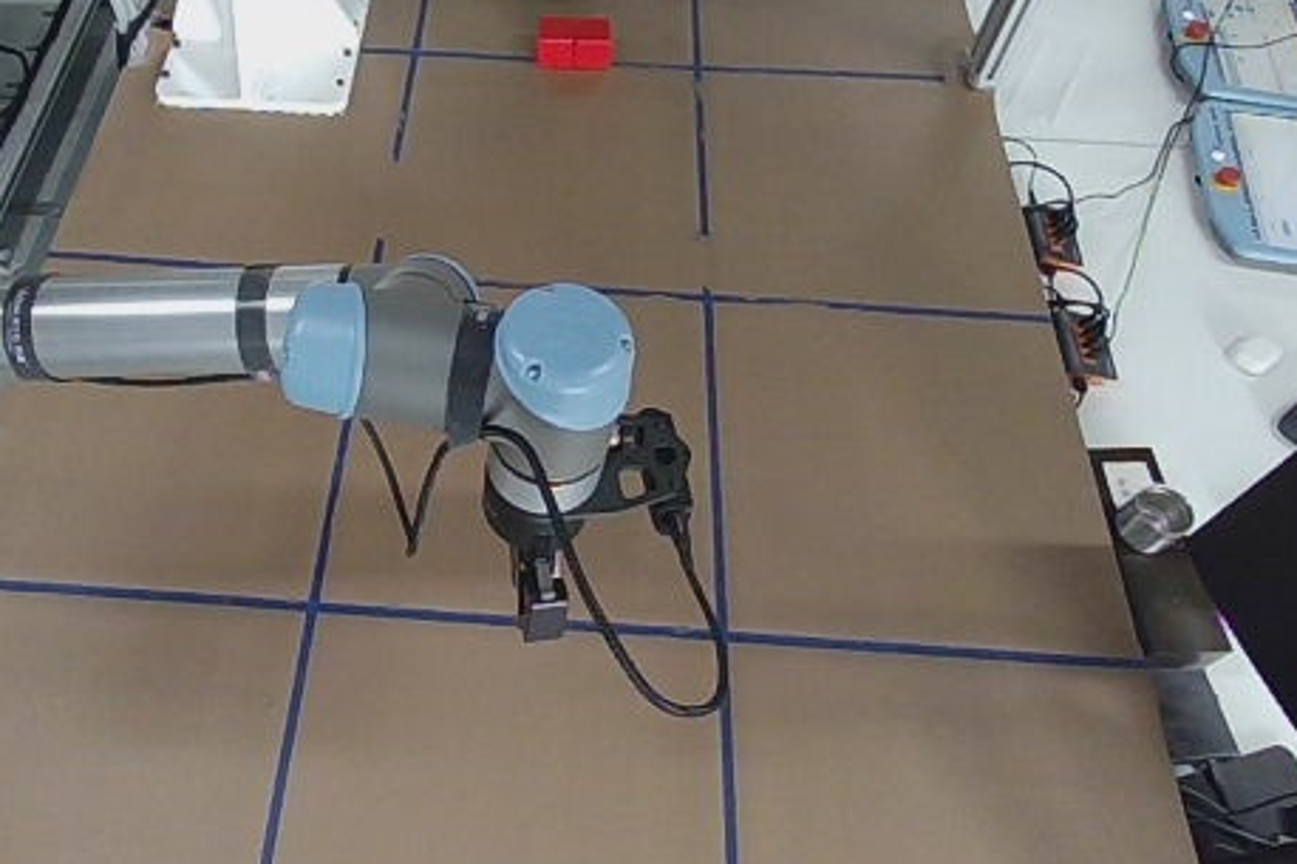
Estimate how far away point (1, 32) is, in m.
2.58
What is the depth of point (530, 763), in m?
0.94
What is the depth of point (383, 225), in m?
1.30
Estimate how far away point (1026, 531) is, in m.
1.07
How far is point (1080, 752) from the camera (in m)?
0.95
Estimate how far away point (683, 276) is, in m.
1.26
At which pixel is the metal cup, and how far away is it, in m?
(1151, 522), 1.085 m
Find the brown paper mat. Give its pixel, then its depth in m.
(270, 718), 0.965 m
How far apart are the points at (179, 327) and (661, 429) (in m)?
0.33
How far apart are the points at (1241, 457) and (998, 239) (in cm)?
37.3
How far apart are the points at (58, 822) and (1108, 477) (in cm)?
109.7
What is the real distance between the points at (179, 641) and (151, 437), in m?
0.23
